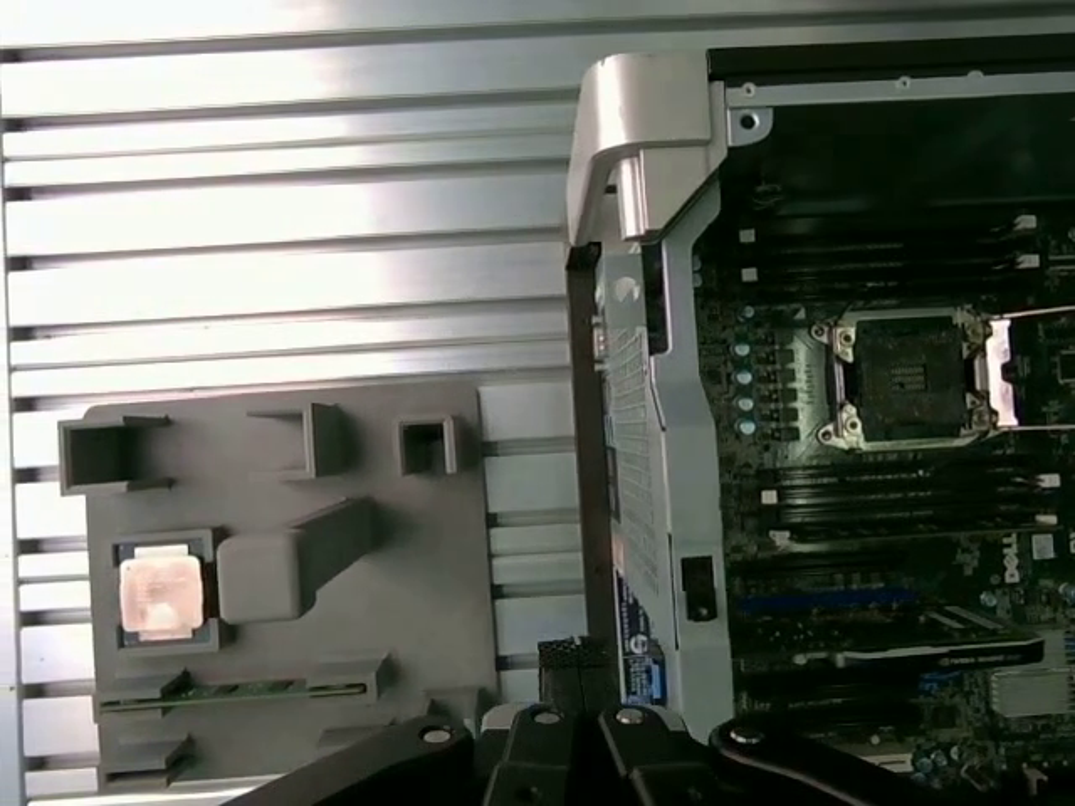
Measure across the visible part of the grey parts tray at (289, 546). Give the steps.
Real size ≈ 21.8 cm
Opposite edges: (92, 599), (487, 566)
Size in pixels = √((487 - 92)² + (599 - 566)²) = 396 px
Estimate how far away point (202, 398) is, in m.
0.367
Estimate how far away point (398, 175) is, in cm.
37.8
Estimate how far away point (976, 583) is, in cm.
35.5
